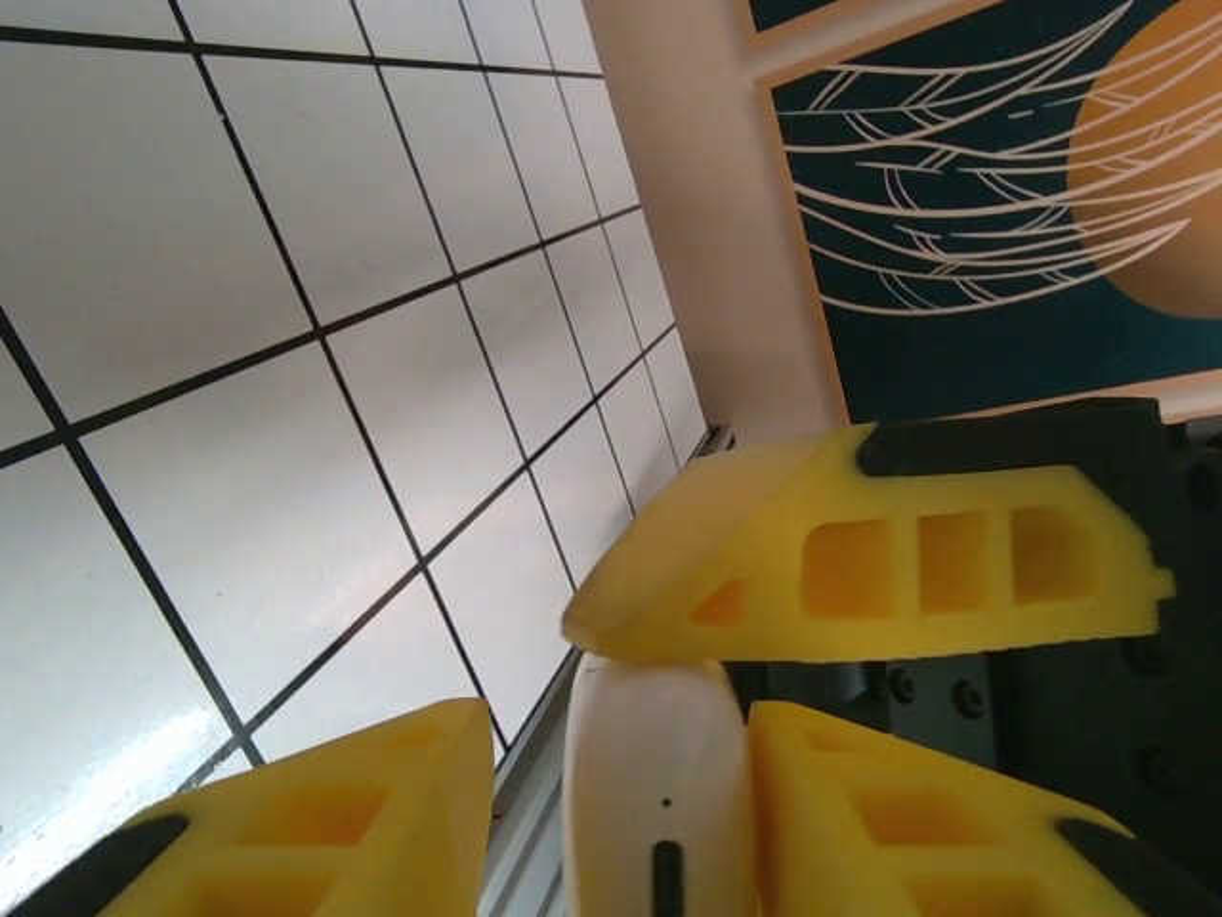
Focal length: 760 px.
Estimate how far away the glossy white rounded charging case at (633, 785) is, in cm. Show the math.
Actual span ≈ 1.9 cm
Edge pixels: (564, 785), (749, 785)
Span in pixels = 749 - 564 = 185 px
Depth = focal length · actual span / span in pixels = 760 · 1.9 / 185 = 7.8 cm
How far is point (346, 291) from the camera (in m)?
0.296
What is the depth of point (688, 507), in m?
0.091
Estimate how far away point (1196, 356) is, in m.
0.583
